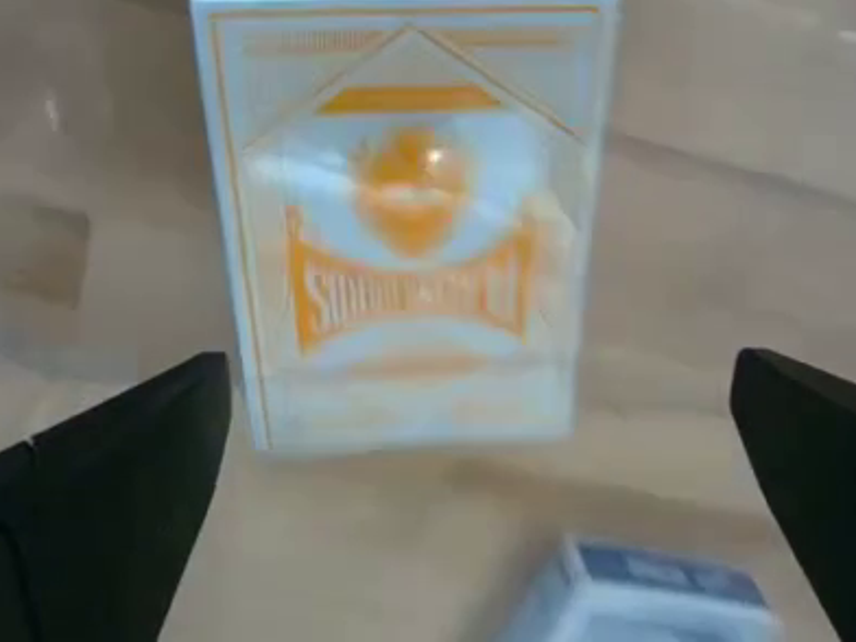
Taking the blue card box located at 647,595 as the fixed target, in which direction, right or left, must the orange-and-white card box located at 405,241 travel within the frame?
right
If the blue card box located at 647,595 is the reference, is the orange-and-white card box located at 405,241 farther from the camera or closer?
closer
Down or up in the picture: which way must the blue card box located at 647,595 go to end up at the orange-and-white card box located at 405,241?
up
